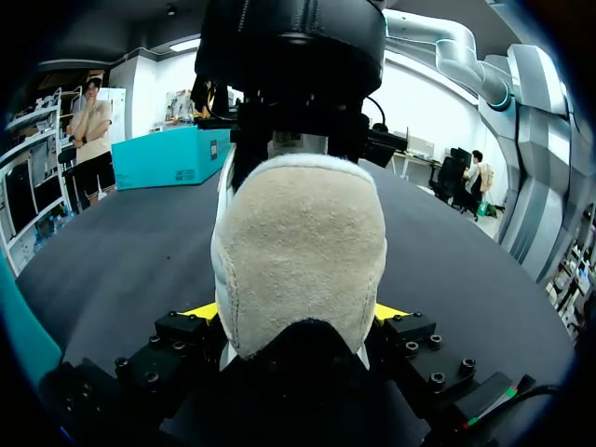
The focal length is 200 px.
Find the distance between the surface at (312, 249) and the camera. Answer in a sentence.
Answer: That's 2.6 inches.
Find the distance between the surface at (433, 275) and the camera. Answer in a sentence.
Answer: That's 7.2 inches.
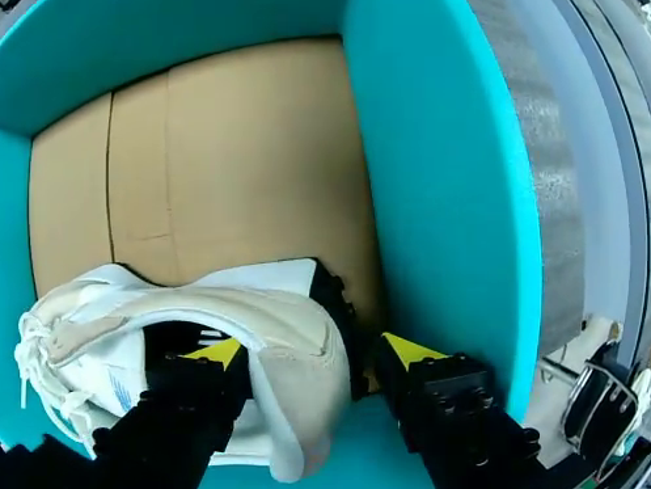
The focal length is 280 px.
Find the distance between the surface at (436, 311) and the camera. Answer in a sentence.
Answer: That's 4.3 inches.
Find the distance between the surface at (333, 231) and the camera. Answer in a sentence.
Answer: That's 7.2 inches.
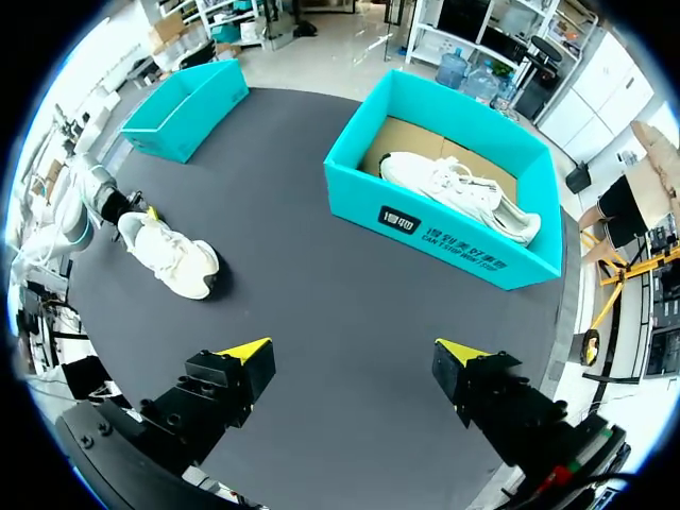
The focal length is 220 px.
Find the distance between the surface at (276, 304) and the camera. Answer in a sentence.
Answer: That's 13.5 inches.
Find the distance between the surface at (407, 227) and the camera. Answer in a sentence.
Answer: That's 12.5 inches.
